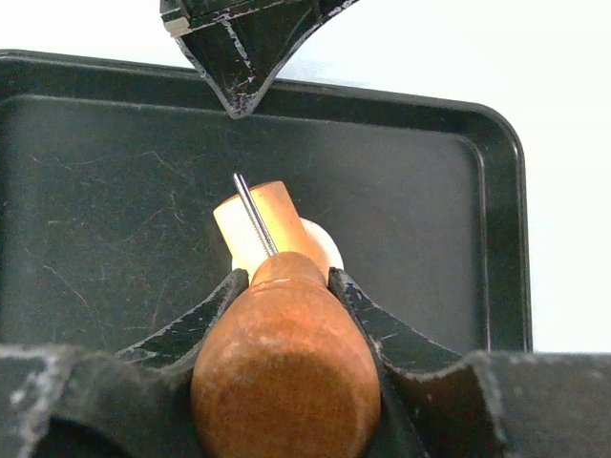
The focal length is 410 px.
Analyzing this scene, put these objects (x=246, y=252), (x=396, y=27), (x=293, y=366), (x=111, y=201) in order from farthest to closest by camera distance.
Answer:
(x=396, y=27) > (x=111, y=201) > (x=246, y=252) > (x=293, y=366)

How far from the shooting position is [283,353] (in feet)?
0.218

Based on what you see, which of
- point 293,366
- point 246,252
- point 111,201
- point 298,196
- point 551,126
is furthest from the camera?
point 551,126

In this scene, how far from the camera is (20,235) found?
8.34 inches

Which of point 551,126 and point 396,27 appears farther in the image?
point 551,126

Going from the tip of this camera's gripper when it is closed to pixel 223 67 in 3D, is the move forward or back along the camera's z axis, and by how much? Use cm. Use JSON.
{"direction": "forward", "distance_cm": 5.5}

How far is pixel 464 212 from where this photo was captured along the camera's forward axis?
293 mm

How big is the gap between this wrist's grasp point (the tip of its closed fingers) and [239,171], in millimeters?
118

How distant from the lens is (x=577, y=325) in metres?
0.315

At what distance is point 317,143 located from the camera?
26.6 centimetres

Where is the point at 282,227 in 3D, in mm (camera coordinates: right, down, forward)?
(-12, -1, 203)

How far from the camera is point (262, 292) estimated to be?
0.278 feet

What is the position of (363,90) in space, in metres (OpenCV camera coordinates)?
(0.036, -0.086, 0.256)

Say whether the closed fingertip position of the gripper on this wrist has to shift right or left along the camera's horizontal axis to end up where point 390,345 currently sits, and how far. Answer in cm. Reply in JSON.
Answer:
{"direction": "right", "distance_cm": 2.3}

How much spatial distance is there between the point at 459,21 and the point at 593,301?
9.30 inches

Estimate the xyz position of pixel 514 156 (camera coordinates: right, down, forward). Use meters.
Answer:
(0.144, -0.050, 0.288)

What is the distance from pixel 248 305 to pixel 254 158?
7.29 inches

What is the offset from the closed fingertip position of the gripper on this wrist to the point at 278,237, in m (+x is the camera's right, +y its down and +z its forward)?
(-0.007, -0.014, 0.051)

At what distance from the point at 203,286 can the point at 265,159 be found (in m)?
0.086

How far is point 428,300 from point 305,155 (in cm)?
12.7

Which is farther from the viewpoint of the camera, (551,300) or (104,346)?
(551,300)

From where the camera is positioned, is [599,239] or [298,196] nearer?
[298,196]

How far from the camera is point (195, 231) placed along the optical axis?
238 mm

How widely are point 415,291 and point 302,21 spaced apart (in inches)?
7.09

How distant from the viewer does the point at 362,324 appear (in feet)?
0.310

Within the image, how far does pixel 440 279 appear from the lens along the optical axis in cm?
28.3

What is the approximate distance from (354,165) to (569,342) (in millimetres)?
212
